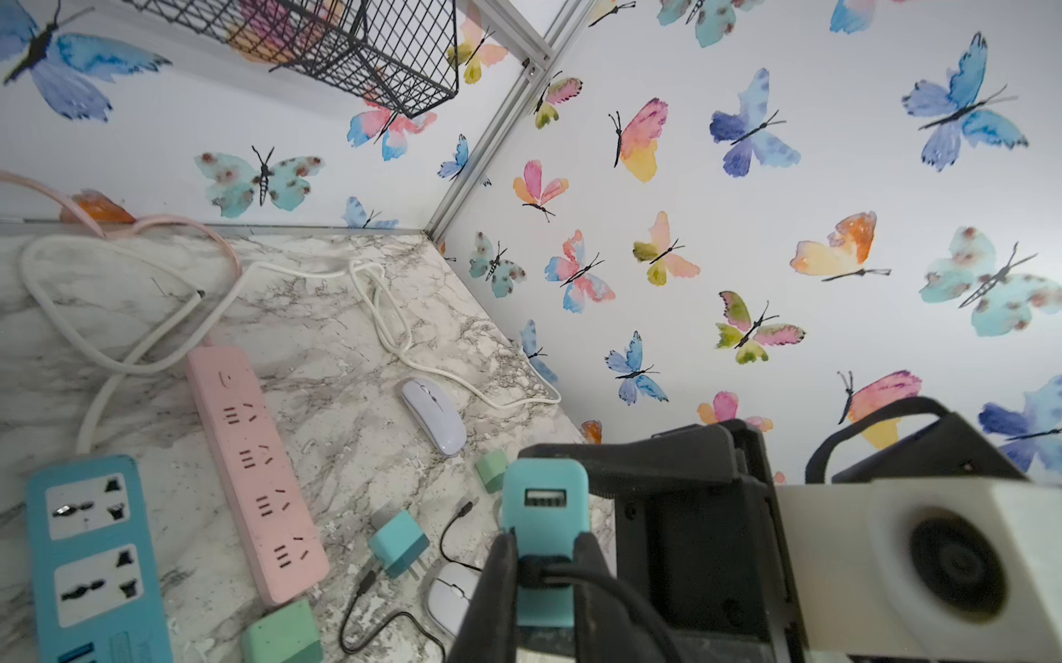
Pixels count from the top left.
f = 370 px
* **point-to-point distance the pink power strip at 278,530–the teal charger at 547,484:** 324 mm
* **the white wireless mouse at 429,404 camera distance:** 501 mm
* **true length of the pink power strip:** 230 mm
